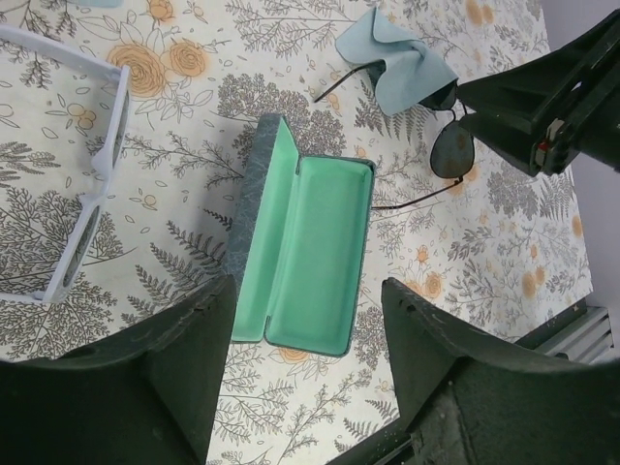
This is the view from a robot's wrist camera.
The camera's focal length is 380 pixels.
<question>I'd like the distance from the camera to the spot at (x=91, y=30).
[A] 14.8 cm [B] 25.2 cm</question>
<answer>B</answer>
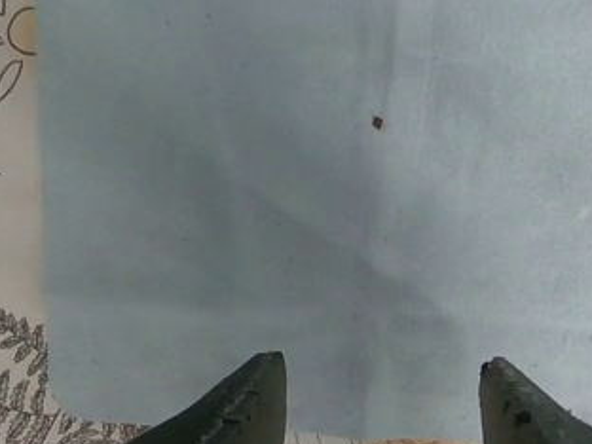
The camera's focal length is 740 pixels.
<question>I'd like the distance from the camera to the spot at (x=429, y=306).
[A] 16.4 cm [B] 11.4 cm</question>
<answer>A</answer>
